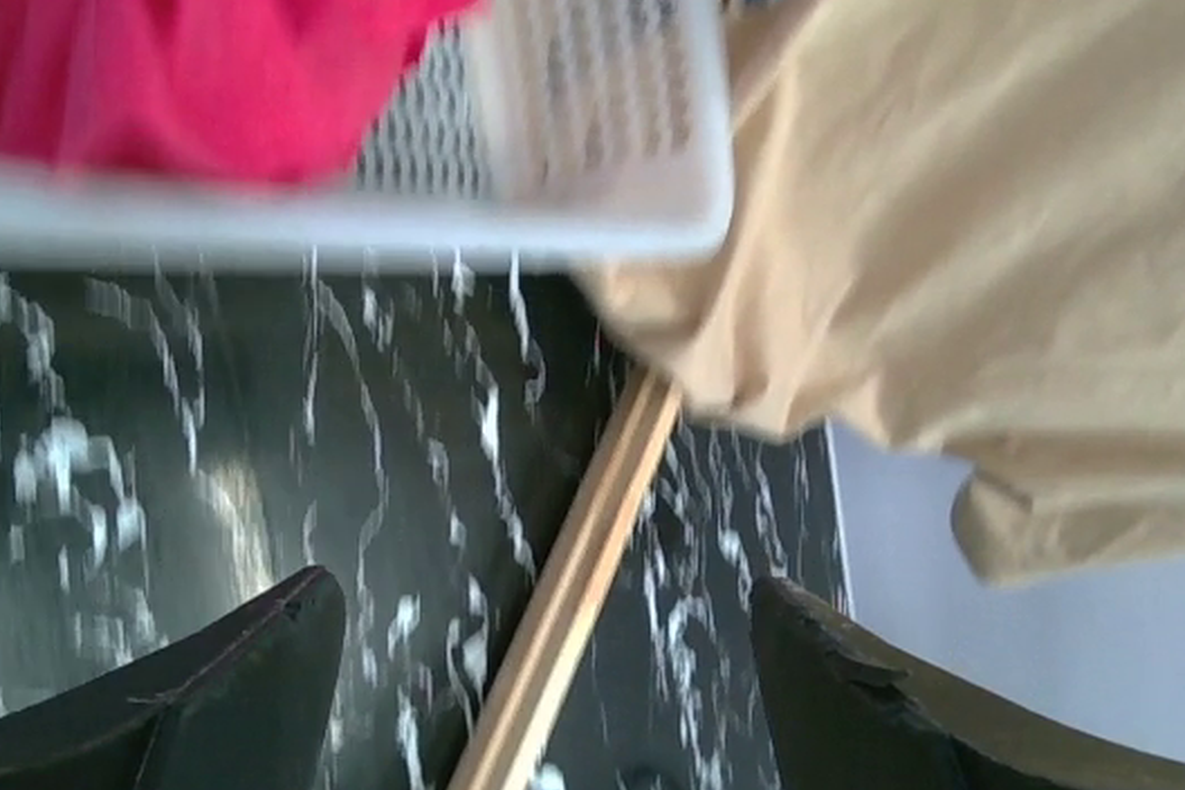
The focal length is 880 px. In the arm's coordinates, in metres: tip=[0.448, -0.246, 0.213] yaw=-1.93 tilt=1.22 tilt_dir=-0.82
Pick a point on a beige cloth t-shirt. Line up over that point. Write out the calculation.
Beige cloth t-shirt: pixel (999, 254)
Where the gripper would land: (76, 584)
Error right in the image: about 0.341 m
Error up in the image: about 0.169 m
Image right, in the arm's axes = (cos(yaw), sin(yaw)) = (cos(-1.93), sin(-1.93)) = (-0.352, -0.936)
Image up, in the arm's axes = (-sin(yaw), cos(yaw)) = (0.936, -0.352)
Move = error right * image right + error up * image up = 0.341 * (-0.352, -0.936) + 0.169 * (0.936, -0.352) = (0.038, -0.379) m
Goal = tip + move = (0.448, -0.246) + (0.038, -0.379) = (0.486, -0.625) m
Length of the move = sqrt(0.038^2 + (-0.379)^2) = 0.381 m
Lined up before the move (within 0.02 m)? 0.381 >= 0.02, so no
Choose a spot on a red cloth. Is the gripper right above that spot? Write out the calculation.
Red cloth: pixel (236, 54)
Where the gripper would land: (76, 584)
Error right in the image: about -0.019 m, ignoring height (the point only appears right of the landing spot because of the viewpoint)
Error up in the image: about 0.123 m
Image right, in the arm's axes = (cos(yaw), sin(yaw)) = (cos(-1.93), sin(-1.93)) = (-0.352, -0.936)
Image up, in the arm's axes = (-sin(yaw), cos(yaw)) = (0.936, -0.352)
Move = error right * image right + error up * image up = -0.019 * (-0.352, -0.936) + 0.123 * (0.936, -0.352) = (0.122, -0.026) m
Goal = tip + move = (0.448, -0.246) + (0.122, -0.026) = (0.570, -0.272) m
Length of the move = sqrt(0.122^2 + (-0.026)^2) = 0.125 m
Lined up (within 0.02 m)? 0.125 >= 0.02, so no
